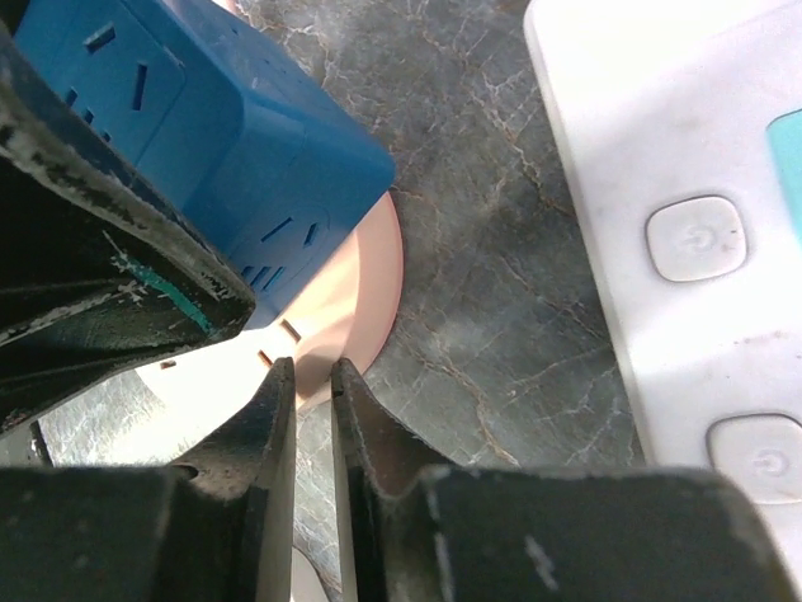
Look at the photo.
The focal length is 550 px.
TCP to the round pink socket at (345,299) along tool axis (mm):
11
